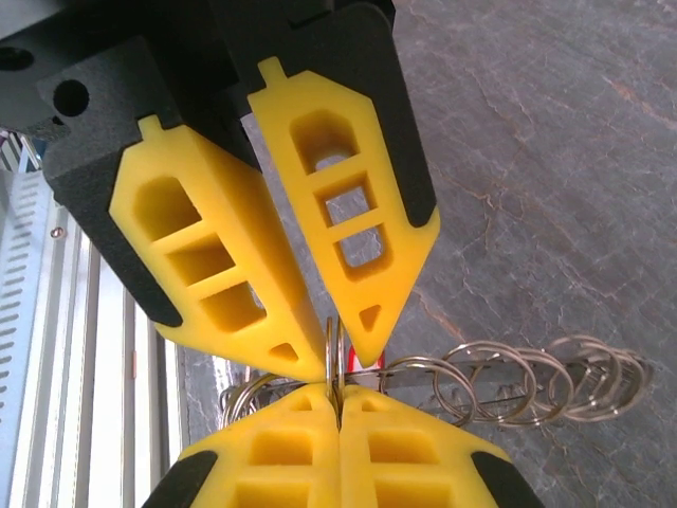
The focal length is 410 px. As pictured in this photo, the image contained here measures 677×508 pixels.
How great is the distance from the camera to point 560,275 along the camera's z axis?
276 mm

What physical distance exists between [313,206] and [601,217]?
28.6 centimetres

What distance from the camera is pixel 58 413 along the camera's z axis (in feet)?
0.89

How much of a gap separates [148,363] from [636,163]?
0.39m

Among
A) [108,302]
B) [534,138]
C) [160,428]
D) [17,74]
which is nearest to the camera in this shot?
[17,74]

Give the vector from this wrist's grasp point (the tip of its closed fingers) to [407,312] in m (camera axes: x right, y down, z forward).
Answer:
(0.043, 0.006, 0.184)

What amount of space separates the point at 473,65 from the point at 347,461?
40.1 cm

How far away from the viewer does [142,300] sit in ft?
0.27

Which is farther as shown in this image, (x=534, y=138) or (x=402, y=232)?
(x=534, y=138)

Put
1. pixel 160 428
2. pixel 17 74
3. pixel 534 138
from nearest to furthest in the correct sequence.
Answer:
1. pixel 17 74
2. pixel 160 428
3. pixel 534 138

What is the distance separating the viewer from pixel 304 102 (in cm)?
7.3

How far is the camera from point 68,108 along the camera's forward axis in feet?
0.24

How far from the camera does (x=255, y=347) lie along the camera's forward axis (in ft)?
0.29

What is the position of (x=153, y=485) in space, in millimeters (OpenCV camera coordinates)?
(-114, 142, 247)

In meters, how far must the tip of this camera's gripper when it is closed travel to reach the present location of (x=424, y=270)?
0.20

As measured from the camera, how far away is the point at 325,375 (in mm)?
93

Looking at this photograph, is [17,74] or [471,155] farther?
[471,155]

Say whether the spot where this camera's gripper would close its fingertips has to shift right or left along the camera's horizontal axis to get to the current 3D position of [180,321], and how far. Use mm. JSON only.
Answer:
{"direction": "left", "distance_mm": 34}

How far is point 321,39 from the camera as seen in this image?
0.231 feet

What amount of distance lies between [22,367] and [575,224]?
0.41 meters

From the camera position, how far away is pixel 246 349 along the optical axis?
89 mm

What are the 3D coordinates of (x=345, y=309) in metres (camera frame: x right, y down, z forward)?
(0.001, 0.012, 0.088)

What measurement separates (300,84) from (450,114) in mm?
314

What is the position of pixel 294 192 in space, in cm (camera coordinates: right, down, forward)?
(-0.9, -1.1, 7.8)

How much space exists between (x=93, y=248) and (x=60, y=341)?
0.08m

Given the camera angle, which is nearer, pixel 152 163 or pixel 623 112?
pixel 152 163

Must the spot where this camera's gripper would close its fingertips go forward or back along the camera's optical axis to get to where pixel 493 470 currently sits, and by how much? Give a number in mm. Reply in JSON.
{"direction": "back", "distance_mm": 35}
